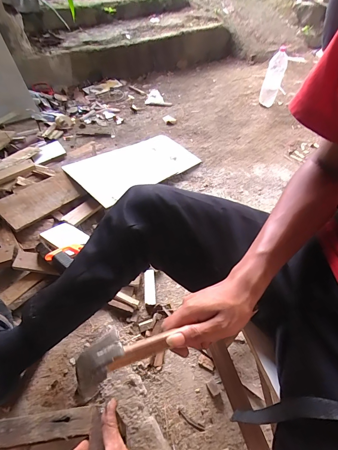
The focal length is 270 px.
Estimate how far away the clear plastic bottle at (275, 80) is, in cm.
160.5
